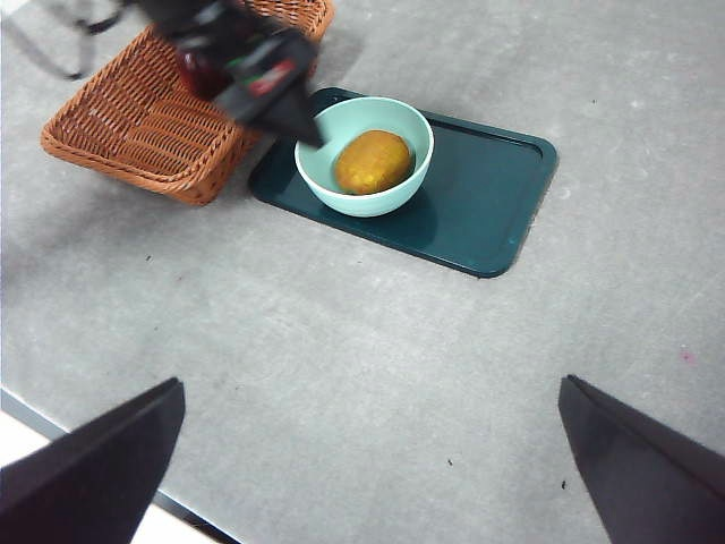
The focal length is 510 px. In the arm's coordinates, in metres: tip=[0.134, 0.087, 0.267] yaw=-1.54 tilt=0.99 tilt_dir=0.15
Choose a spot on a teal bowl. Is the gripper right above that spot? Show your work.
Teal bowl: at (346, 119)
Where the gripper would land: (437, 541)
Offset right in the picture ≈ -0.058 m
Offset up in the picture ≈ 0.339 m
Picture right, in the arm's axes = (cos(yaw), sin(yaw)) = (cos(-1.54), sin(-1.54)) = (0.031, -1.000)
Picture up, in the arm's axes = (-sin(yaw), cos(yaw)) = (1.000, 0.031)
Move = offset right · picture right + offset up · picture up = -0.058 · (0.031, -1.000) + 0.339 · (1.000, 0.031) = (0.337, 0.069) m
Goal = tip + move = (0.134, 0.087) + (0.337, 0.069) = (0.471, 0.156) m
Distance to move = √(0.337² + 0.069²) = 0.344 m
Lined up (within 0.02 m)? 0.344 ≥ 0.02, so no
